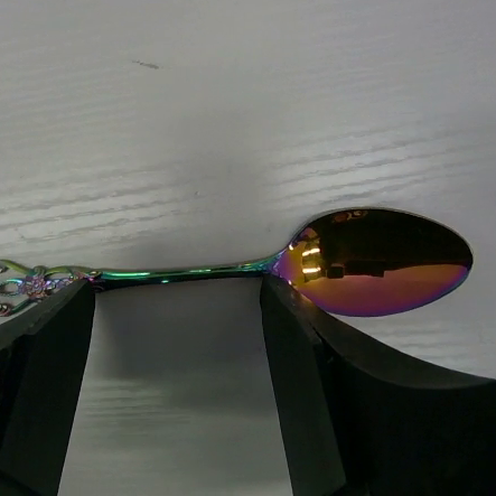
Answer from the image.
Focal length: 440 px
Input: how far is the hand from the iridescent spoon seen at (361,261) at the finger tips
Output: The gap is 0.062 m.
